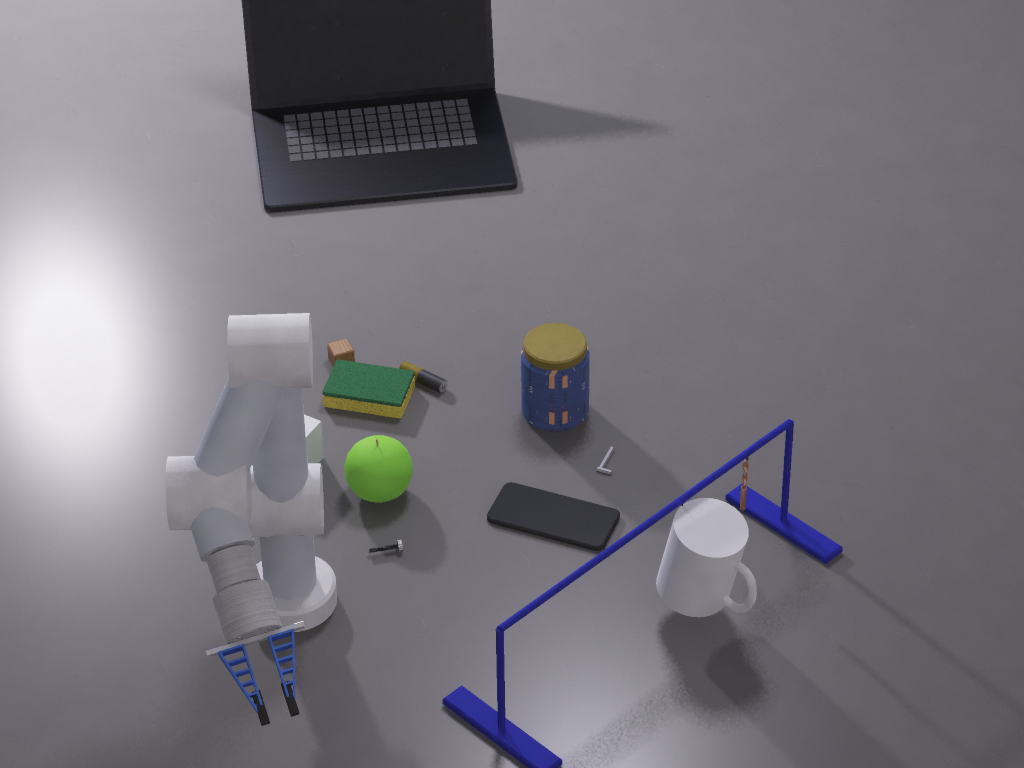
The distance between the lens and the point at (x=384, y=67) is 13.6 feet.
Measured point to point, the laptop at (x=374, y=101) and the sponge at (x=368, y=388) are 2.1 feet apart.
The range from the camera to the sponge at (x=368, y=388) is 12.0 feet.
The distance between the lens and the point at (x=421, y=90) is 13.7 feet.
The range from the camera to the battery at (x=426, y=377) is 12.1 feet.
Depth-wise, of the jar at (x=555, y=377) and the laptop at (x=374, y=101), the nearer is the jar.
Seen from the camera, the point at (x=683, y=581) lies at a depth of 10.8 feet.
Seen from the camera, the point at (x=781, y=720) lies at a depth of 10.7 feet.
